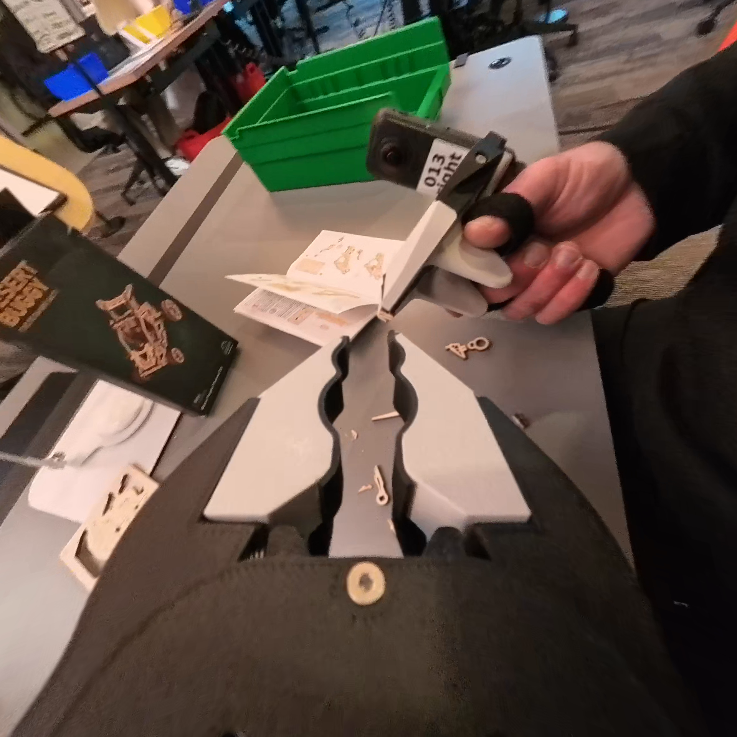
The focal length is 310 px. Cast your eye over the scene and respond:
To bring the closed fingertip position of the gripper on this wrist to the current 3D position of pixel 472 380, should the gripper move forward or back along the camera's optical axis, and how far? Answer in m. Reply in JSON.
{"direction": "forward", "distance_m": 0.106}

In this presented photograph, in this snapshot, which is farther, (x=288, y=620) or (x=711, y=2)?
(x=711, y=2)

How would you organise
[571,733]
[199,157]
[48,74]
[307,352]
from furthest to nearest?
1. [48,74]
2. [199,157]
3. [307,352]
4. [571,733]

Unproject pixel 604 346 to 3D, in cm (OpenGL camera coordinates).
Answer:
(19.9, 1.9, -26.1)

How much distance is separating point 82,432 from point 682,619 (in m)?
0.543

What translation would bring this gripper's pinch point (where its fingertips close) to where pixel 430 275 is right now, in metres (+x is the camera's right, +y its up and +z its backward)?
(0.038, 0.041, -0.038)

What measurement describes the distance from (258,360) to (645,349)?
0.346 meters

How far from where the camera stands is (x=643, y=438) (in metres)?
0.195

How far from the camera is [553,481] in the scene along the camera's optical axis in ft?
0.228

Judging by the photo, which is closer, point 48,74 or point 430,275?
point 430,275

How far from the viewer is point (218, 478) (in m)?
0.070

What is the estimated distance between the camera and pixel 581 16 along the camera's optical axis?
6.556 ft

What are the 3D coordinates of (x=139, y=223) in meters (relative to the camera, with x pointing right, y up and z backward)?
(-1.867, 1.180, -2.518)

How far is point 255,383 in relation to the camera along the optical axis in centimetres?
32.9

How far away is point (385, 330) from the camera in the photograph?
0.313 metres

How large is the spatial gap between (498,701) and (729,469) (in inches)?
7.67

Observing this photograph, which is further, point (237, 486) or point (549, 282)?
point (549, 282)

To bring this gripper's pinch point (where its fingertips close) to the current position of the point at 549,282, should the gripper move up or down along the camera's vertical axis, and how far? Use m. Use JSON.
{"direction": "up", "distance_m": 0.037}

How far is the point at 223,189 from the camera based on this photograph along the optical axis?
0.613 m

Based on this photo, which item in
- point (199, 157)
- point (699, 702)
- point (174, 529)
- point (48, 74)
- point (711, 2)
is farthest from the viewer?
point (48, 74)

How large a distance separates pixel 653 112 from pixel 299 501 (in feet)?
0.925

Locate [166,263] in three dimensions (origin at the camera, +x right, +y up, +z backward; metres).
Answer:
(-0.344, 0.179, -0.527)

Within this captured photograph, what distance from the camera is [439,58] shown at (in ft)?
1.516

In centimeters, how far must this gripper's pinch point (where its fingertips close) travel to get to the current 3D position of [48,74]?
323.7

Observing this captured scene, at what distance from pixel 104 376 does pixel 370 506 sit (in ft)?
0.799

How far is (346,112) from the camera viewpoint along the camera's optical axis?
1.247 feet

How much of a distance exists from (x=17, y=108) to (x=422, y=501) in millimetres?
6440
